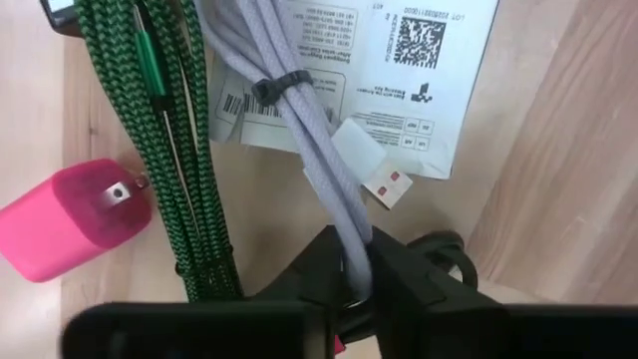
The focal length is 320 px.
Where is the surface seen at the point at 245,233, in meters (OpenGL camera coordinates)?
(-0.033, -0.023, -0.142)

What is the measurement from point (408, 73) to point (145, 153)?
0.09 meters

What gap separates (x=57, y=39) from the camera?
0.13 meters

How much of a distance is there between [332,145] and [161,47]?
0.186 feet

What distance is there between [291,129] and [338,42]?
0.105ft

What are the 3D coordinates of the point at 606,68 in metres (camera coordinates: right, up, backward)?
(0.095, 0.038, -0.107)

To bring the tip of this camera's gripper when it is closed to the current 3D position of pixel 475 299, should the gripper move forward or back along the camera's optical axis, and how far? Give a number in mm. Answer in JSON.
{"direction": "back", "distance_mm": 49}

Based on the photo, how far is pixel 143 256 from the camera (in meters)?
0.15

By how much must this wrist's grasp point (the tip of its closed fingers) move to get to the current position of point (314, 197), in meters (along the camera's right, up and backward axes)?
(-0.013, 0.012, -0.024)

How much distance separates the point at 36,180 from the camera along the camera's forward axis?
0.15 metres

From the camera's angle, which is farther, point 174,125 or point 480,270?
point 480,270

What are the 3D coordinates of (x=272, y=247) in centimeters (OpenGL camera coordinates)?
(-2.1, -2.9, -14.3)

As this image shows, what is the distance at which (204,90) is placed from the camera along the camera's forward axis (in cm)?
10.0

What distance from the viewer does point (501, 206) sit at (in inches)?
4.90

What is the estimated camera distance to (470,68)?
97 millimetres

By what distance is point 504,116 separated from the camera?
115mm

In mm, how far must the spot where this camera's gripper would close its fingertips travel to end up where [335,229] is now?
11

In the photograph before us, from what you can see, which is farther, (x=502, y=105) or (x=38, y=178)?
(x=38, y=178)

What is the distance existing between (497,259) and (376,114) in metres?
0.08

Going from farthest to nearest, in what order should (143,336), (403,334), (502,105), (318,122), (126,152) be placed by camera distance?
(126,152), (502,105), (318,122), (403,334), (143,336)

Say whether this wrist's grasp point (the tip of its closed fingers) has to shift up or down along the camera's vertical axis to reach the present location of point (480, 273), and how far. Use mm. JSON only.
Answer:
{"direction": "down", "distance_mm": 20}

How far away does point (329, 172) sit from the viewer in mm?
93

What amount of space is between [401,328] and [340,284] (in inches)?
0.84

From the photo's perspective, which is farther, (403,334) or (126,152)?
(126,152)

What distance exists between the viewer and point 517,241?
0.13 meters

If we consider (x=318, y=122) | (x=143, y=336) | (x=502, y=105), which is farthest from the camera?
(x=502, y=105)

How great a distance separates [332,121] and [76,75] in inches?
4.38
